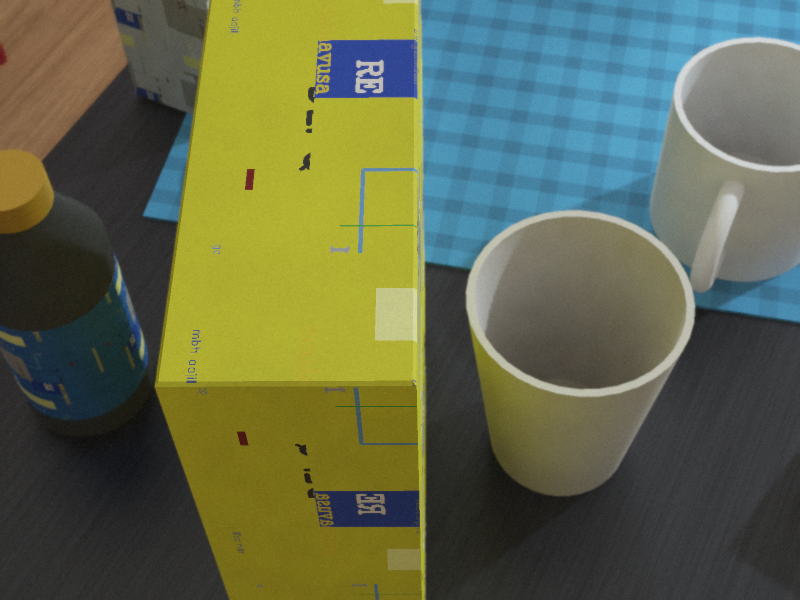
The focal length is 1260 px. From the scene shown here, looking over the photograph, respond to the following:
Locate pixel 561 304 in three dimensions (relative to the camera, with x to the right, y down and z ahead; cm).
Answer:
(6.9, 0.2, 53.7)

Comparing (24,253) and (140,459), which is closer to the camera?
(24,253)

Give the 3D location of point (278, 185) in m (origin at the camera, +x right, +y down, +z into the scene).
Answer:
(-0.028, -0.026, 0.288)

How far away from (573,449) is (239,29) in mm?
244

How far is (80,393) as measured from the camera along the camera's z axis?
0.538 metres

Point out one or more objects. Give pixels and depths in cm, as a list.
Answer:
- cup (575, 335): 55.0 cm

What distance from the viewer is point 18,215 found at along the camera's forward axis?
46.2 centimetres

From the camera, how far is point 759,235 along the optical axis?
0.576m

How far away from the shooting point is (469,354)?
1.926 feet

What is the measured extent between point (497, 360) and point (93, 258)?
0.164 m

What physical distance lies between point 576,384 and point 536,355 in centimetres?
2.7

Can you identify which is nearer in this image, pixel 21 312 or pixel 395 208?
pixel 395 208

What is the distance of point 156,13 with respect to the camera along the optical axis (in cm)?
62.2

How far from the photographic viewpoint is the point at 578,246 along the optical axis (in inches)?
20.10

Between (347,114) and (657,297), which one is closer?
(347,114)

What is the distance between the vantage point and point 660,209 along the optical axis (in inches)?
23.96

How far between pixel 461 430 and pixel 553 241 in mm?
105

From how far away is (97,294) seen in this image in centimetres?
50.1
